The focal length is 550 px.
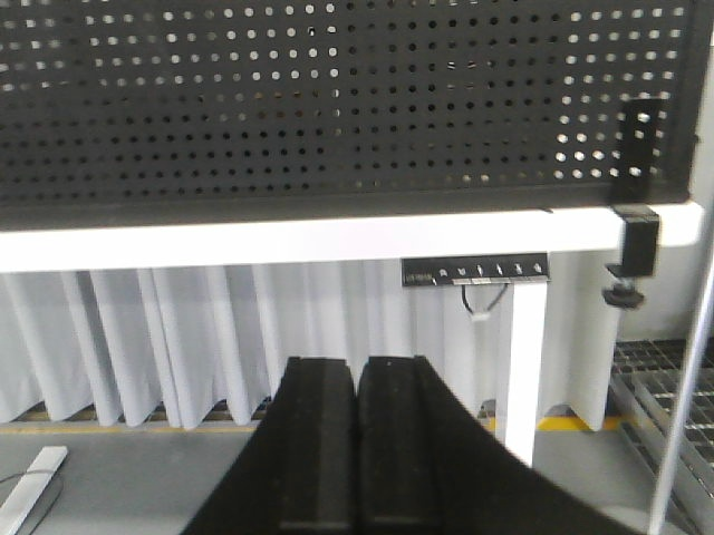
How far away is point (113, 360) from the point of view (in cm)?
138.2

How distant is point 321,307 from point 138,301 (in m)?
0.446

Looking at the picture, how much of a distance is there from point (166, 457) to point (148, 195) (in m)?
1.103

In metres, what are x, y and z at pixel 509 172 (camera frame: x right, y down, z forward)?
(0.133, -0.070, 0.489)

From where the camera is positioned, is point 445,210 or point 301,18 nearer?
point 301,18

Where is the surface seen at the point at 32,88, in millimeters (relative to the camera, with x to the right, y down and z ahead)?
(-268, -135, 462)

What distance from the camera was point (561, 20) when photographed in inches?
17.27

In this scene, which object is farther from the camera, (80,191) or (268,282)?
(268,282)

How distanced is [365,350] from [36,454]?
87.8 centimetres

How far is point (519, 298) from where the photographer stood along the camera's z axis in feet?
2.585

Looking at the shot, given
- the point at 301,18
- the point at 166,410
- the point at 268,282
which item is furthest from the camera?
the point at 166,410

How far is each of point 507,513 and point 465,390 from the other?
4.558 ft

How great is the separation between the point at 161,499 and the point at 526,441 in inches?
33.77

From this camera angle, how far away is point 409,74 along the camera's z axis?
455 mm

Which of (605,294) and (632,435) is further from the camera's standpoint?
(632,435)

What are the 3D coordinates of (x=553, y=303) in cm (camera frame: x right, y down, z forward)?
(46.5, 12.5, 132.3)

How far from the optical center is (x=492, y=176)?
1.612 feet

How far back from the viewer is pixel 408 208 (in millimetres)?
506

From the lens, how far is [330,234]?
0.498 meters

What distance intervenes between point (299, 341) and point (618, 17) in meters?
1.113

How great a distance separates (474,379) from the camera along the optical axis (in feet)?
4.541

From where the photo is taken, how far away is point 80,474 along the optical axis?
1.362 metres

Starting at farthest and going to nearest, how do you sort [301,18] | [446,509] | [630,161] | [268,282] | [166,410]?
1. [166,410]
2. [268,282]
3. [630,161]
4. [301,18]
5. [446,509]
